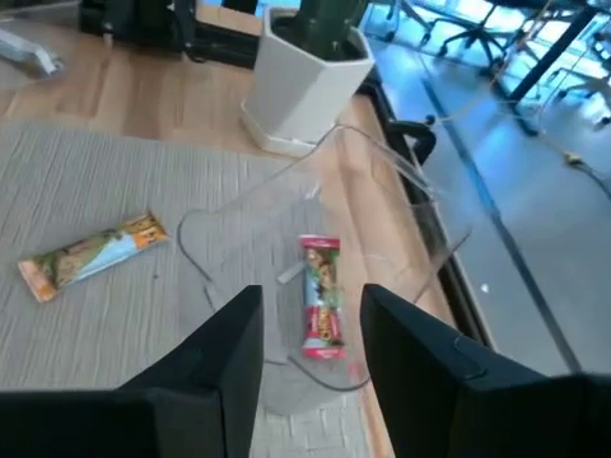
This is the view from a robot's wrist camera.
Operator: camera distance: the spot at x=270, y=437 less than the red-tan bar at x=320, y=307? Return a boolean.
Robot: true
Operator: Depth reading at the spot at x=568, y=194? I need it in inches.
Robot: 101.1 inches or so.
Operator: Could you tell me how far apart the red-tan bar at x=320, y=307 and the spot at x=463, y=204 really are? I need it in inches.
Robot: Just about 76.2 inches.
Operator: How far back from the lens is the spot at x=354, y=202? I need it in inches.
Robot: 20.9 inches.
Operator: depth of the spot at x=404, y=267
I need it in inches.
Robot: About 19.4 inches from the camera.
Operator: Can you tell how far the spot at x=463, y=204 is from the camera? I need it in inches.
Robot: 84.7 inches from the camera.
